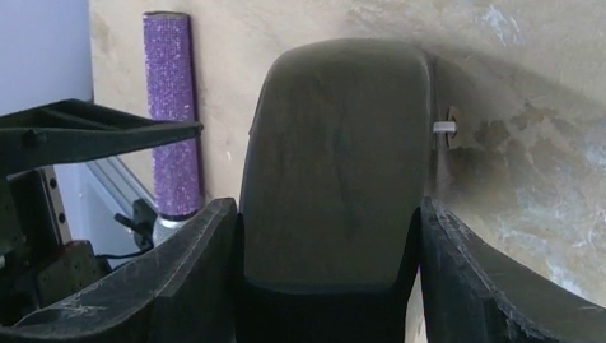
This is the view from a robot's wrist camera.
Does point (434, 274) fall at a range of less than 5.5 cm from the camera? no
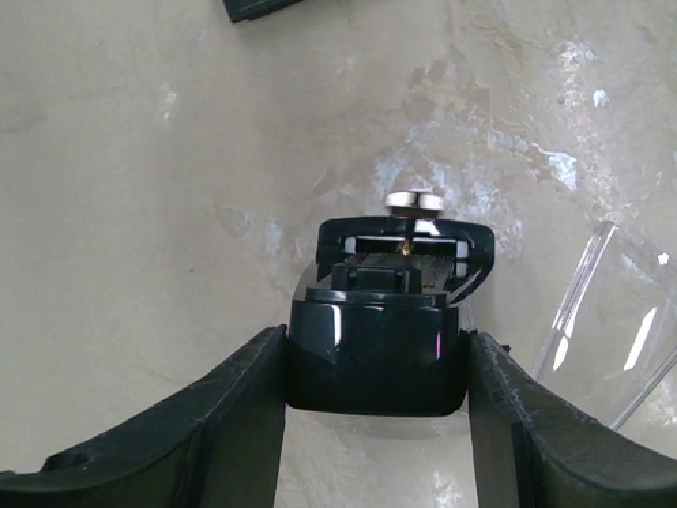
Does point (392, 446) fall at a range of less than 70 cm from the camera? yes
